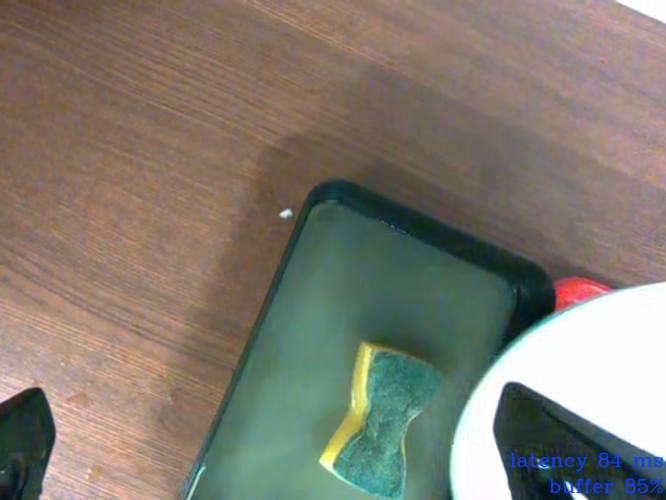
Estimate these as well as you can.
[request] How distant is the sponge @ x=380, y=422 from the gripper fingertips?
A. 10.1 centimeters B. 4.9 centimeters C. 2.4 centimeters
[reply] A
